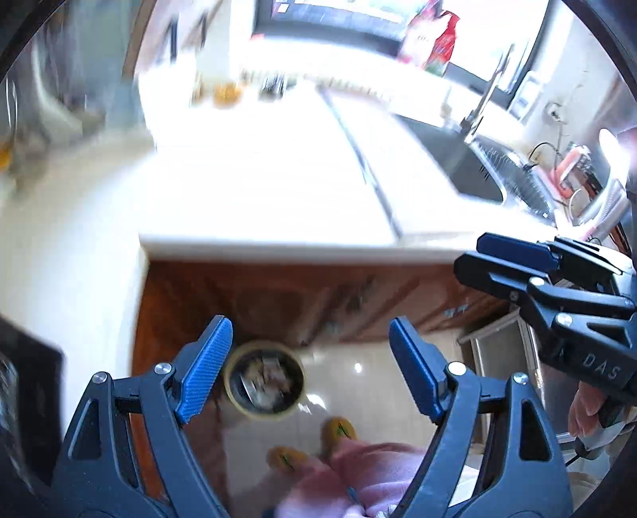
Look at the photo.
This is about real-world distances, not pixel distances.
Going straight from point [274, 242] to point [138, 171] covers 11.1 inches.
Point [387, 363] is more remote from the camera than point [282, 198] by 27.1 inches.
The vector from point [446, 348] to point [321, 448] has a length of 30.3 inches.
The distance between the lens and point [274, 242] is 11.1 inches.
Point [321, 448] is more remote from the camera than point [138, 171] by 18.2 inches.
